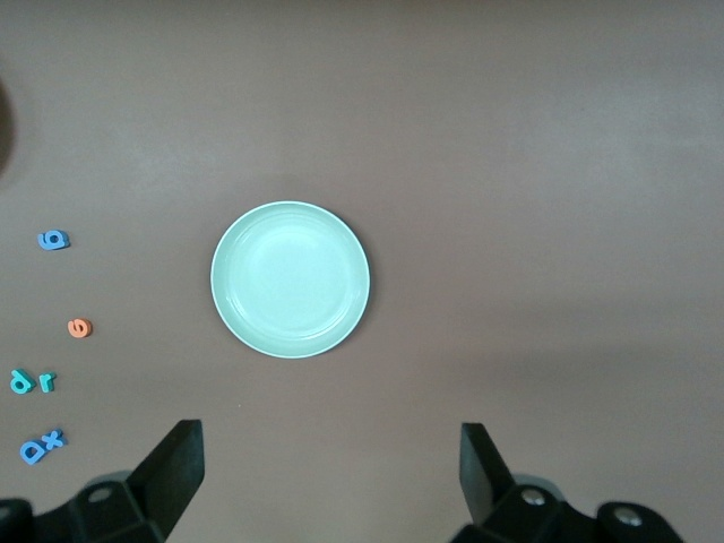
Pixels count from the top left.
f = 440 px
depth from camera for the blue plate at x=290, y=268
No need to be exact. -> 56 centimeters
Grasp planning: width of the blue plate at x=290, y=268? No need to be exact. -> 20 centimeters
